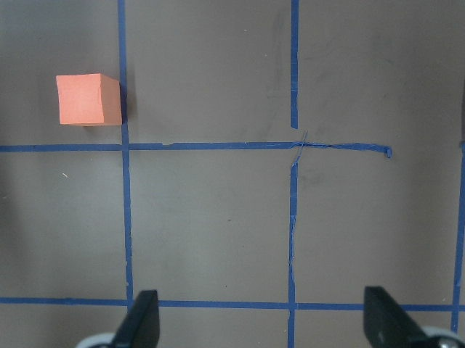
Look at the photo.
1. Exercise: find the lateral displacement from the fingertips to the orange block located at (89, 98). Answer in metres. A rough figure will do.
left by 0.20m
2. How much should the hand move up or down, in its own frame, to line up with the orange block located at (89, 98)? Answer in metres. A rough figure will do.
up by 0.13m
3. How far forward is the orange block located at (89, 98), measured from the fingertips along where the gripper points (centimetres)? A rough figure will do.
28cm
